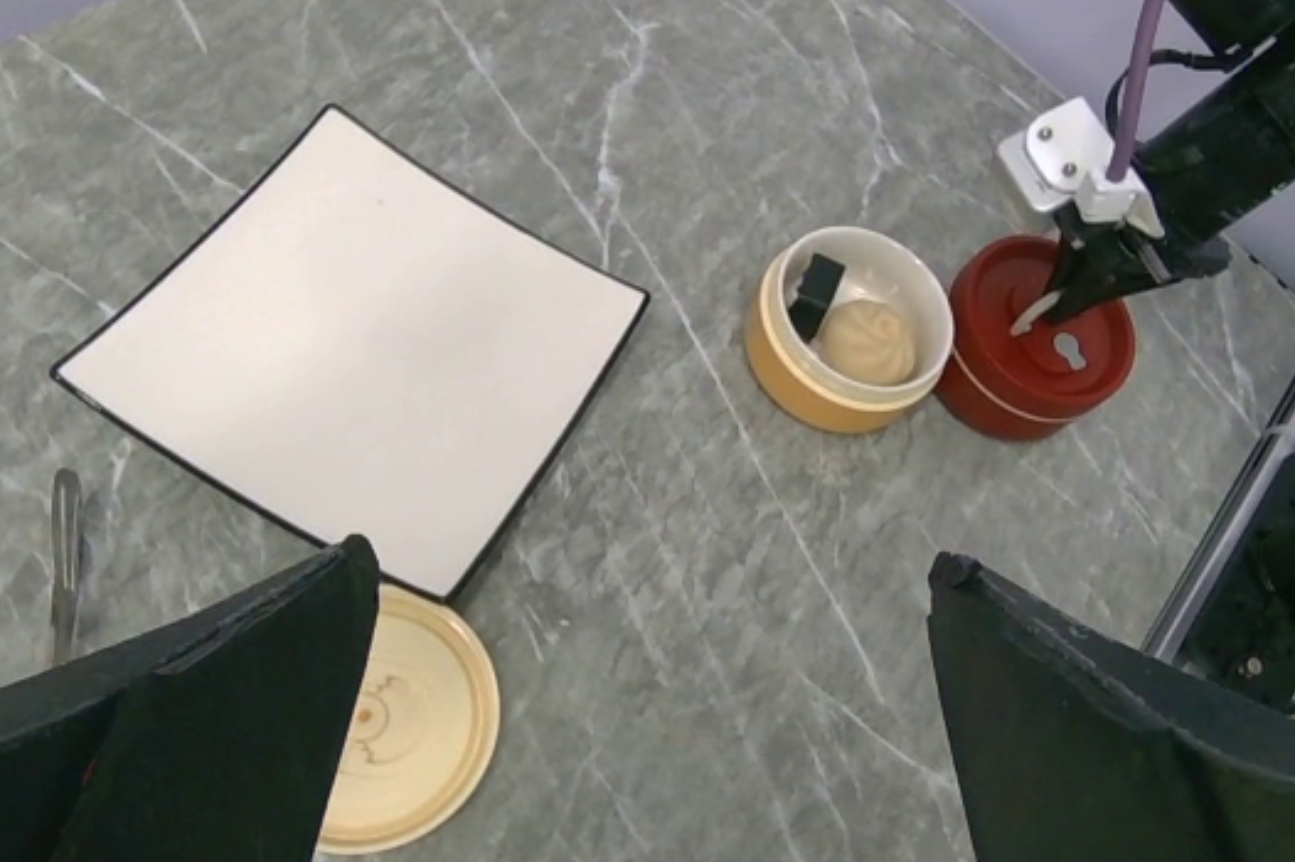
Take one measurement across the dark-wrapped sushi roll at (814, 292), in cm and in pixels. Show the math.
Physical size ≈ 4.8 cm
Edges: (797, 335), (829, 258)
Apparent size = √((829 - 797)² + (335 - 258)²) = 83 px
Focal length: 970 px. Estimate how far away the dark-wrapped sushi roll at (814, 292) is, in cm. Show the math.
Depth = focal length × physical size / apparent size = 970 × 4.8 / 83 = 56.1 cm
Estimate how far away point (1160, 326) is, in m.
0.688
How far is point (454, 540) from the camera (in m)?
0.461
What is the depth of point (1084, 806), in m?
0.091
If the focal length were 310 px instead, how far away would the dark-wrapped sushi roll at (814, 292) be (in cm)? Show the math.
Depth = focal length × physical size / apparent size = 310 × 4.8 / 83 = 17.9 cm
